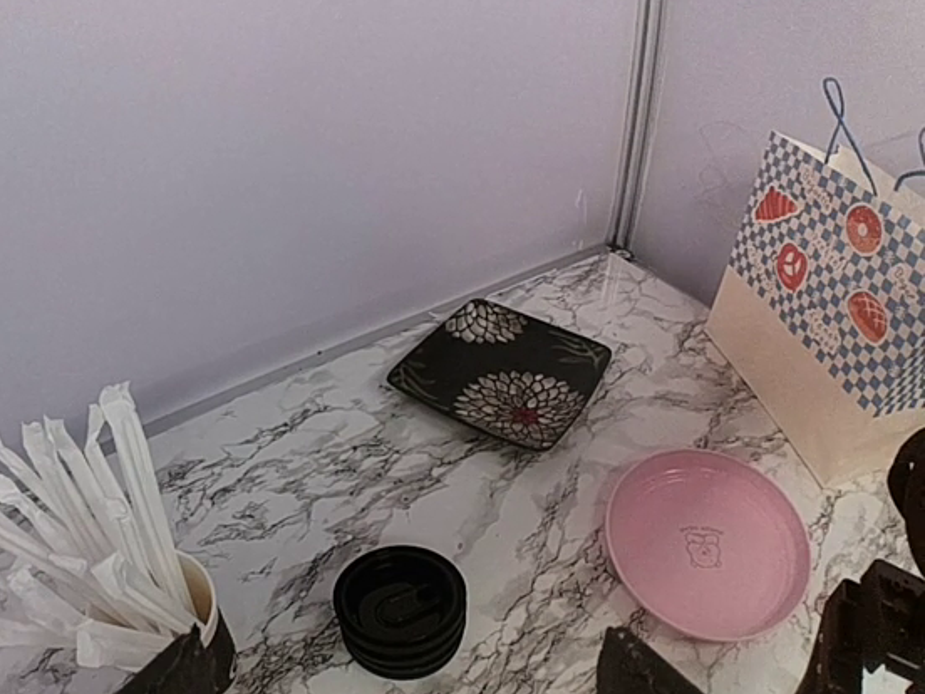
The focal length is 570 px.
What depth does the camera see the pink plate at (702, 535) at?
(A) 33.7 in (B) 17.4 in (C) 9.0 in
B

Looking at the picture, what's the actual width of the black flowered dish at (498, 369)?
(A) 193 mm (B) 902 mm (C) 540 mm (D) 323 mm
A

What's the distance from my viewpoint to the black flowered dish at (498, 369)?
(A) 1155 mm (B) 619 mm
B

